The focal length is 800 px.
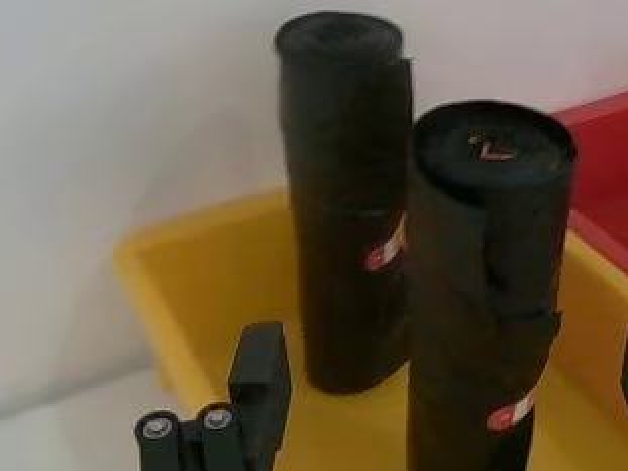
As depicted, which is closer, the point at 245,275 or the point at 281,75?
the point at 281,75

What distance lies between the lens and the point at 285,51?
0.28 metres

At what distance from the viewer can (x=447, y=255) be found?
216mm

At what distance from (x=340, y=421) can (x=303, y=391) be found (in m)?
0.02

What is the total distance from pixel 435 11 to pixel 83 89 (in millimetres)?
153

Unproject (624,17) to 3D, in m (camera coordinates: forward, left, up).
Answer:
(0.418, -0.170, 0.120)

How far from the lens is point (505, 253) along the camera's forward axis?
210 mm

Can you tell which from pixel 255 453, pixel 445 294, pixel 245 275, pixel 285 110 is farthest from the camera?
pixel 245 275

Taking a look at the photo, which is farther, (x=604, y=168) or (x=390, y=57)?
(x=604, y=168)

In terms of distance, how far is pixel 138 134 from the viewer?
1.093 ft

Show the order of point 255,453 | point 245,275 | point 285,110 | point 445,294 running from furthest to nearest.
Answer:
point 245,275
point 285,110
point 445,294
point 255,453

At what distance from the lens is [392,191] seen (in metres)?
0.30

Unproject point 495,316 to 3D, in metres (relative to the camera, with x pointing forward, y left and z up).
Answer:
(0.222, -0.052, -0.023)

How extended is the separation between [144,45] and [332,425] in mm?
172

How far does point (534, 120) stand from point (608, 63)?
23.4cm

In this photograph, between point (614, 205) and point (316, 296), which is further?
point (614, 205)

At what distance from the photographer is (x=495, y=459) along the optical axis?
26.1 centimetres

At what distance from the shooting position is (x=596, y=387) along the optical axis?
0.34 m

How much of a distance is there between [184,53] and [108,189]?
6.5 centimetres

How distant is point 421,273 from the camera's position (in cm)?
22.9

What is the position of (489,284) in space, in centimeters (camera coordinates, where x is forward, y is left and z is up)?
(21.6, -4.9, -1.3)

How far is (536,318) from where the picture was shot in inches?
8.93
